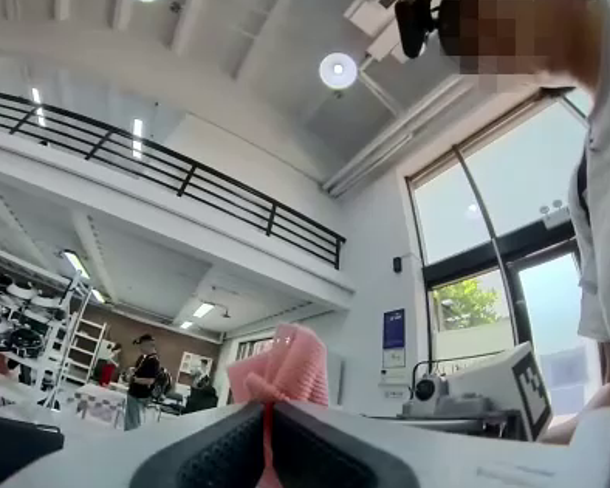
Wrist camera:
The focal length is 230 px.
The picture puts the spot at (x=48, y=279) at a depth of 1.64m.
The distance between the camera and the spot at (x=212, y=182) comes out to 3.21m.
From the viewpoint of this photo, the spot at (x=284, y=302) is 4.34m away.
